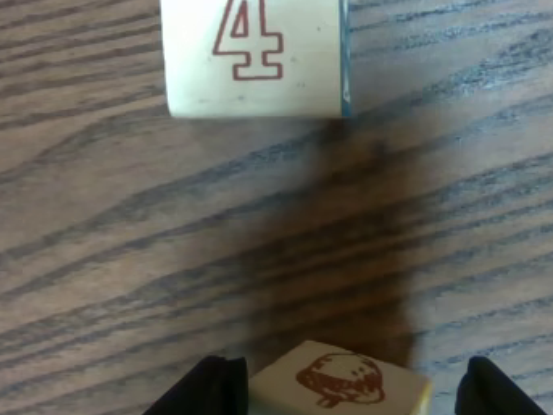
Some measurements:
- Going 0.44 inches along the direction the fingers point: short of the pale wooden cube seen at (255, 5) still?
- yes
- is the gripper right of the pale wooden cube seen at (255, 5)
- yes
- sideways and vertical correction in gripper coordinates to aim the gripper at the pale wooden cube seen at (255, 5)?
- 0.5 inches left; 2.5 inches up
